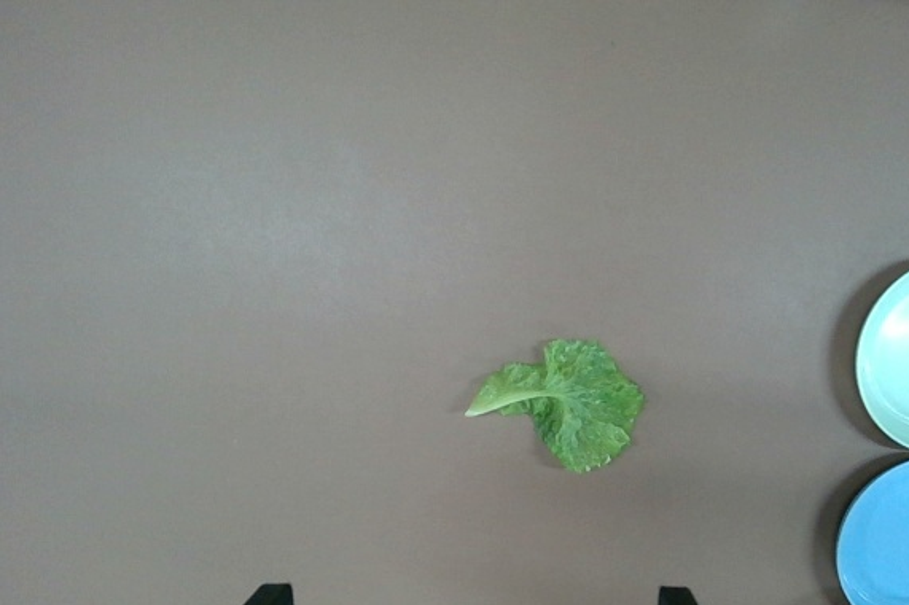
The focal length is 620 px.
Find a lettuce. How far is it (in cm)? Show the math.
Pixel: (581, 402)
Edges: (505, 365), (630, 431)
Span in pixels = √((630 - 505)² + (431 - 365)²) = 141 px
Real span ≈ 14.1 cm
Distance from the camera = focal length × real span / span in pixels = 620 × 14.1 / 141 = 62.0 cm
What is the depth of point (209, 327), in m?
0.60
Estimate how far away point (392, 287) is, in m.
0.60
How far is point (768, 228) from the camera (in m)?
0.61
